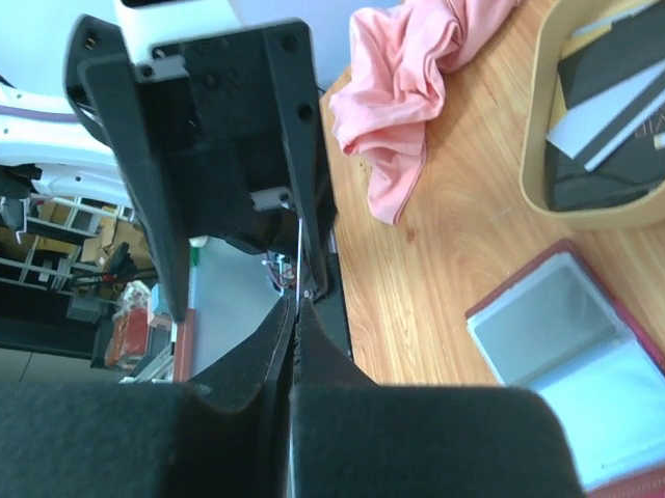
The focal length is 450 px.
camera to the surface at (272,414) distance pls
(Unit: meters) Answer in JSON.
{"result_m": 0.042}
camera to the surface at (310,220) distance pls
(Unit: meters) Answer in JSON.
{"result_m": 0.191}
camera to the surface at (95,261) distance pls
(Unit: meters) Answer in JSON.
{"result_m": 4.283}
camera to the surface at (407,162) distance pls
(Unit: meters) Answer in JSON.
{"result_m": 0.491}
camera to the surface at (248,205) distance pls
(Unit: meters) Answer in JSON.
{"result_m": 0.236}
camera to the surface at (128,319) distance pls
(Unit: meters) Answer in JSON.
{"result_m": 3.589}
